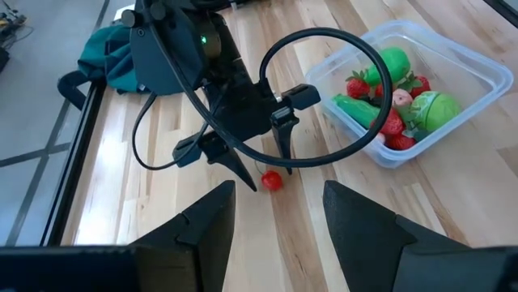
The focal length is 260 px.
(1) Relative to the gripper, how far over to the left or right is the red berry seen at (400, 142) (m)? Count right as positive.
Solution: +0.154
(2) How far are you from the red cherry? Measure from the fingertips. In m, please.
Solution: 0.224
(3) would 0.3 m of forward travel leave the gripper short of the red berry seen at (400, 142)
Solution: nope
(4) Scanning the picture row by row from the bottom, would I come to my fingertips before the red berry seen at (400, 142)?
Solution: yep
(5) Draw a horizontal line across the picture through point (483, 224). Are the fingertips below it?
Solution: nope
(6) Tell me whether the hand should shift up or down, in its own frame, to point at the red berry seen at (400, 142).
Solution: down
